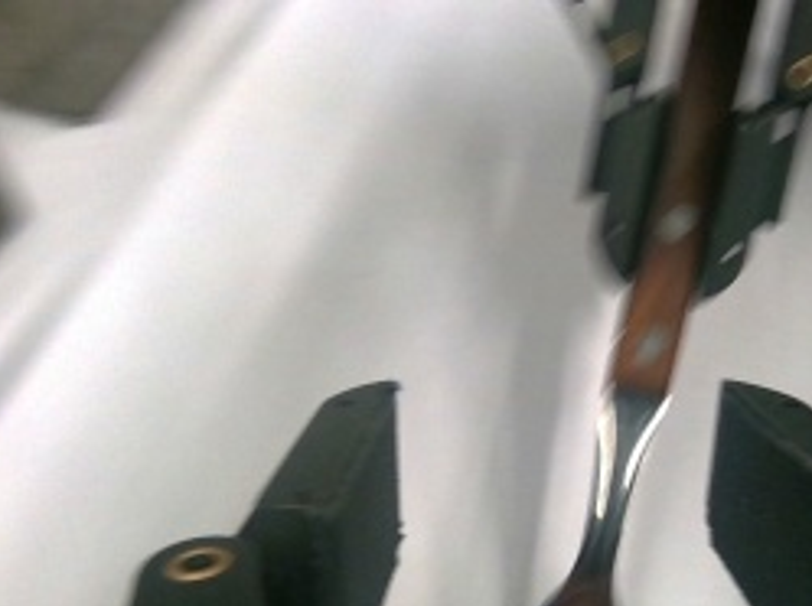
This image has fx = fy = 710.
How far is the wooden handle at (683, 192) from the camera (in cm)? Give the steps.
True span ≈ 1.0 cm
Opposite edges: (660, 187), (711, 199)
Span in the image = √((711 − 660)² + (199 − 187)²) = 52 px
Distance from the camera = focal length × true span ÷ span in the image = 710 × 1.0 ÷ 52 = 13.7 cm
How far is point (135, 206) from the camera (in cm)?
22.5
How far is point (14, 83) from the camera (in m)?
0.250
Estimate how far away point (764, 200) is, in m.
0.139
